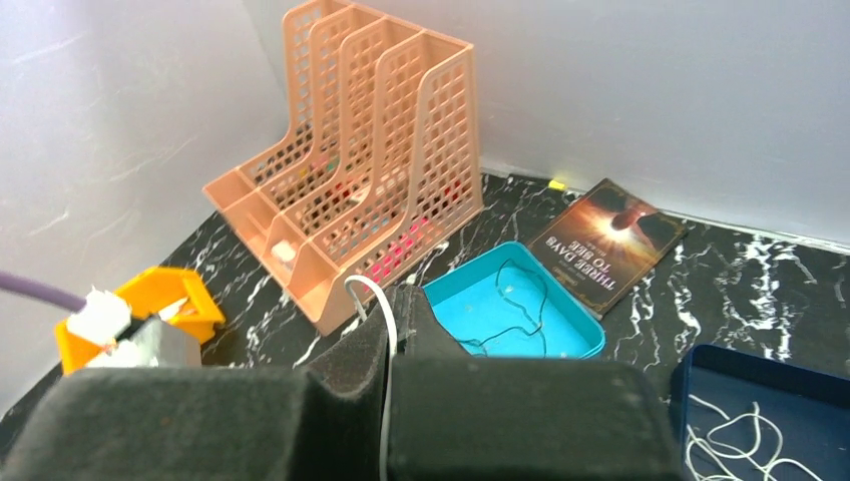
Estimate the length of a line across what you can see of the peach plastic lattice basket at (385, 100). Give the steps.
Actual size ≈ 38.8 cm
Edges: (285, 55), (438, 243)
Size in the image = sqrt((438 - 285)^2 + (243 - 55)^2) = 242 px
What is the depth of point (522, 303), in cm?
58.8
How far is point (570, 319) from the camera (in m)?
0.55
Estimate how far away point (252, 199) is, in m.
0.68
